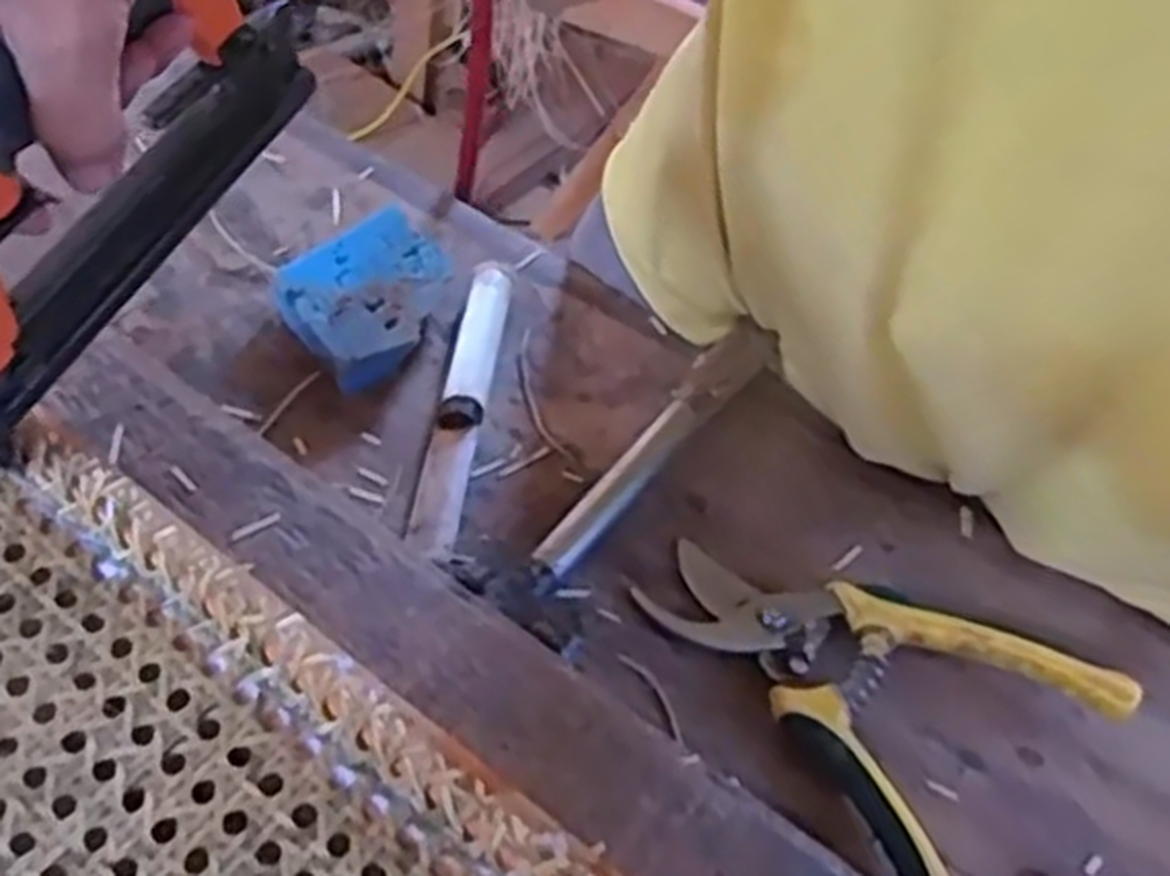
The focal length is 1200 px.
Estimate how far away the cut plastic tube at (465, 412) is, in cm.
58.5
